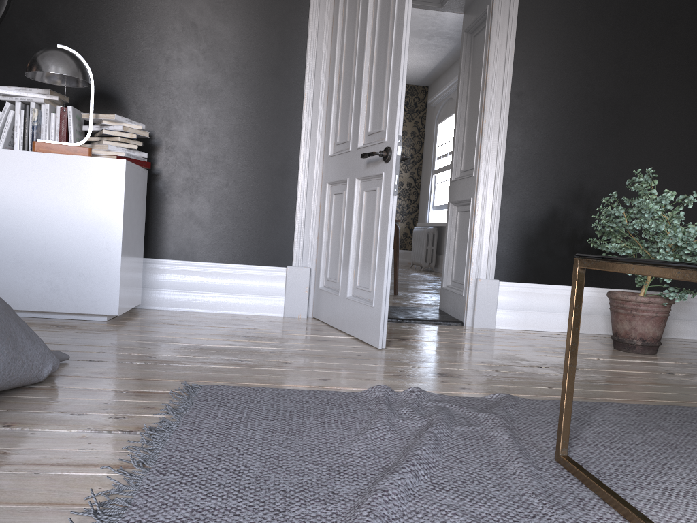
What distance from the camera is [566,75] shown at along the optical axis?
13.6 ft

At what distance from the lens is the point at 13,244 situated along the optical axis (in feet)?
10.4

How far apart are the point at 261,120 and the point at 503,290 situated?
2000 millimetres

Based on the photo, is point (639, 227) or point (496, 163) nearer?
point (639, 227)

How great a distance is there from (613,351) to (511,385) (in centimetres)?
138

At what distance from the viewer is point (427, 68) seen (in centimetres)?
1175

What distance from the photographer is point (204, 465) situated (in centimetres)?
142

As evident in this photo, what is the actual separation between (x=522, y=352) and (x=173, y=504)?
2468mm

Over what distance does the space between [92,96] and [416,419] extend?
2599mm

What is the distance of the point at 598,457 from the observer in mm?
1673

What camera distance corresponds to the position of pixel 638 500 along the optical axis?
140cm

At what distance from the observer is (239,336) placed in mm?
3151

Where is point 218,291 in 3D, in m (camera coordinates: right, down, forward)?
(-0.85, 0.11, 3.95)

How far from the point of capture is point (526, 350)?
3383 millimetres

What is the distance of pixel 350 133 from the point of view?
3534mm

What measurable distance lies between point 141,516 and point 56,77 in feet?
9.82

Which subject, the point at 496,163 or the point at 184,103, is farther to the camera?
the point at 496,163

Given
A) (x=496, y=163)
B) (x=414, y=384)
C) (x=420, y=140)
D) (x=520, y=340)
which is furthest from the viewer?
(x=420, y=140)

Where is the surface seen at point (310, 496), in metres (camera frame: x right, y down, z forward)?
(-0.08, 0.48, 1.29)

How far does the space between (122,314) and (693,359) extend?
3.35 metres

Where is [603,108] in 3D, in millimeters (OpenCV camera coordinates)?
(1772, -1146, 4194)

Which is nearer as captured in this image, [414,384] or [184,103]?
[414,384]

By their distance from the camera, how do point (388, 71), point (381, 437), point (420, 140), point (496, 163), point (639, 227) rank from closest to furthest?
point (381, 437), point (388, 71), point (639, 227), point (496, 163), point (420, 140)
